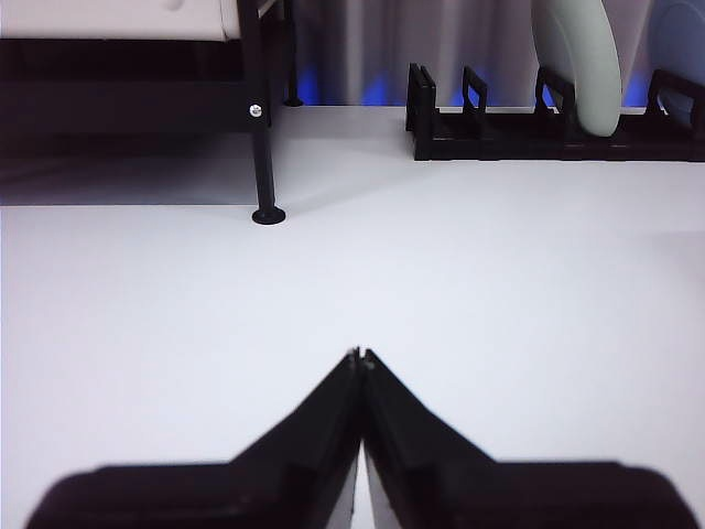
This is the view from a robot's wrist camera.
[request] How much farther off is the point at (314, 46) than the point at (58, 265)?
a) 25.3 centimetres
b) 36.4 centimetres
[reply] b)
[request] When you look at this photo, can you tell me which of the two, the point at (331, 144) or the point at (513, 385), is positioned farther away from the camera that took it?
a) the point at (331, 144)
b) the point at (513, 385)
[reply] a)
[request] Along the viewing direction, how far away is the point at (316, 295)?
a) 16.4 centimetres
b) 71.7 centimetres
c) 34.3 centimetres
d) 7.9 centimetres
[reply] c)
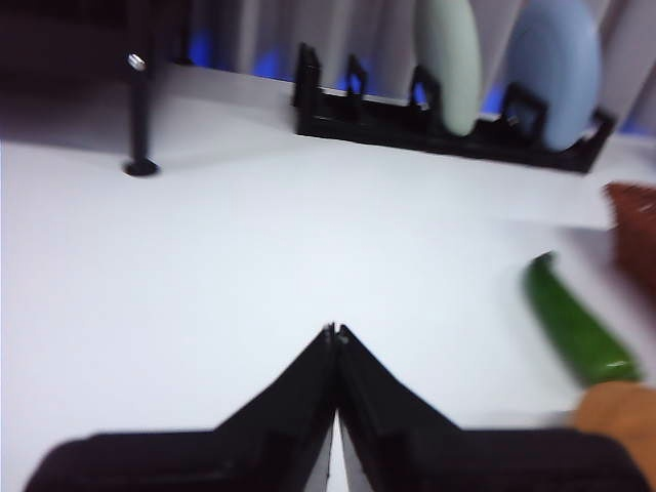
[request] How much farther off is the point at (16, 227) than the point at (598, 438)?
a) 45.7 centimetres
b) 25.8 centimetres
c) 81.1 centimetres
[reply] b)
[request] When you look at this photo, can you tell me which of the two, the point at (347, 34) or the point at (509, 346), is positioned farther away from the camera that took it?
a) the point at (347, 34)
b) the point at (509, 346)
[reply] a)
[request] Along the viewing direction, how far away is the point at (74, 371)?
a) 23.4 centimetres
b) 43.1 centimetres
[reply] a)
